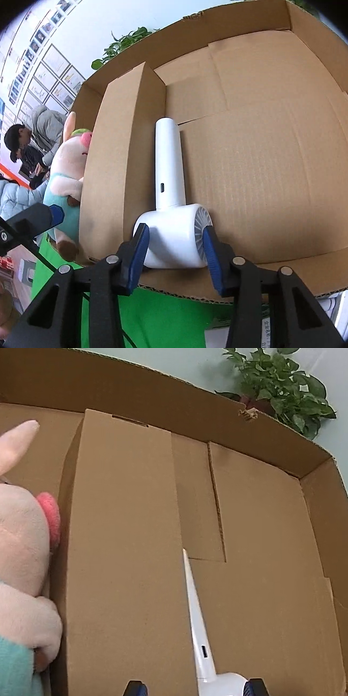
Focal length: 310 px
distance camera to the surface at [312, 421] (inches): 38.9
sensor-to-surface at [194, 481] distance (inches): 14.0
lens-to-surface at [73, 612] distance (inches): 6.3
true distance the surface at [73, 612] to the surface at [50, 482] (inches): 6.1
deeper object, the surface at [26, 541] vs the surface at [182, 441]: surface at [182, 441]
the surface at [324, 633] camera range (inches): 13.2
